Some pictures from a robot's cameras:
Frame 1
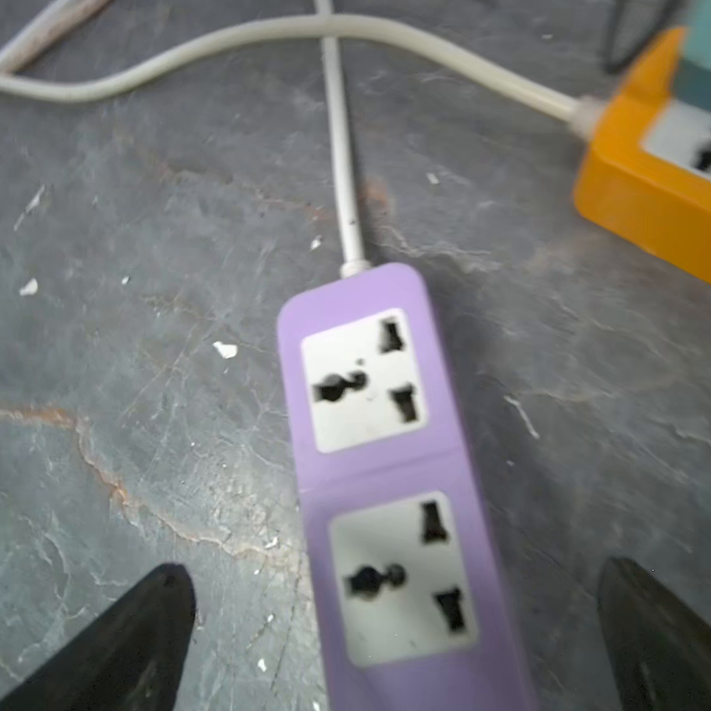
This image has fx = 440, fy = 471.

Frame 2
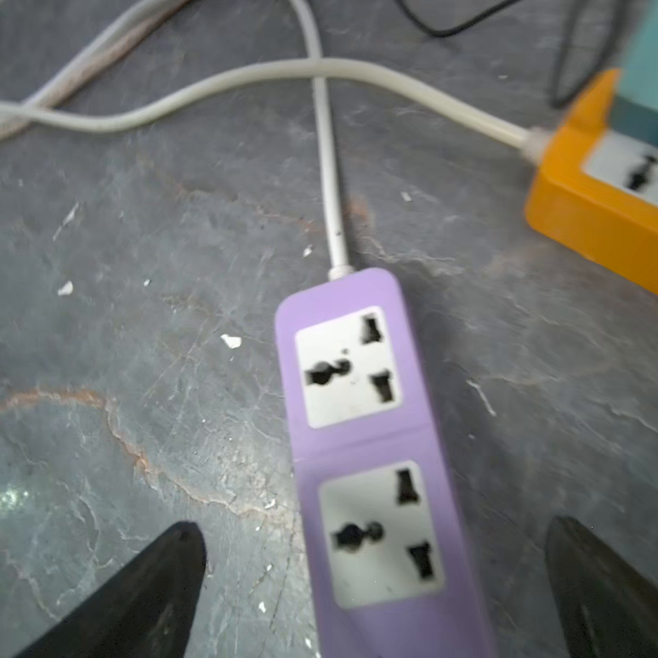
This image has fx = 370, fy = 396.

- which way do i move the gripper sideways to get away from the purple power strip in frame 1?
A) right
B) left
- B
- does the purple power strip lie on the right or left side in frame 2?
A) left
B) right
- B
